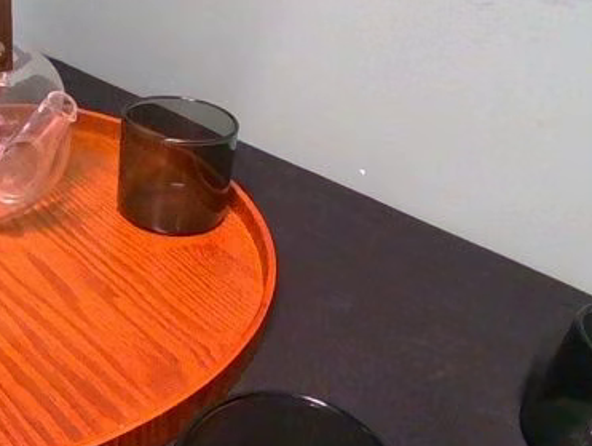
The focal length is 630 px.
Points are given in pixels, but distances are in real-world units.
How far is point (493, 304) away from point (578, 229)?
0.090m

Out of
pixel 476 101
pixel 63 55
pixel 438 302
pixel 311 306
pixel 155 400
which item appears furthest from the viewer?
pixel 63 55

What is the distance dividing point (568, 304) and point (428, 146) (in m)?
0.144

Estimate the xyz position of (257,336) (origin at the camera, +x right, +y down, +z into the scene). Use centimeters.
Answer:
(-1.8, 5.4, 29.3)

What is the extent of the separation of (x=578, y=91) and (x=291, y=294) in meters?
0.219

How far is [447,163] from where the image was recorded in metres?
0.461

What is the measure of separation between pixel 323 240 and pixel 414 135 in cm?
11.3

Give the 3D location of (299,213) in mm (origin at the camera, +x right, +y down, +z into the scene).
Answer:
(2, -6, 439)

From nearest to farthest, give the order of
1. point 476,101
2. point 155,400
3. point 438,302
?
1. point 155,400
2. point 438,302
3. point 476,101

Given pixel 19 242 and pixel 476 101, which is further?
pixel 476 101

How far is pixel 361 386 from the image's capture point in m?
0.294

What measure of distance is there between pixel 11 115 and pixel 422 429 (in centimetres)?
24.6

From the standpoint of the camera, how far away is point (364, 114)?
481mm

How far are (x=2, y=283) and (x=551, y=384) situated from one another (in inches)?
10.21

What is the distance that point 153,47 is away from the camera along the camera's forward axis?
0.563 metres

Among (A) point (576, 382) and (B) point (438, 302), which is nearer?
(A) point (576, 382)

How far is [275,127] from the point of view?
1.718ft

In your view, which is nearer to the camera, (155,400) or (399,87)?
(155,400)

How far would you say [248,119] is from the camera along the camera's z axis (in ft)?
1.754

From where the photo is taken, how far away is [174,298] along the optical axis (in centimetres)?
31.5

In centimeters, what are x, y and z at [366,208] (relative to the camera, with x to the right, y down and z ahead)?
(5.1, -1.0, 47.0)

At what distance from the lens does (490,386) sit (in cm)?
31.5

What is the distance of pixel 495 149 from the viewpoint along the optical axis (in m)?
0.441
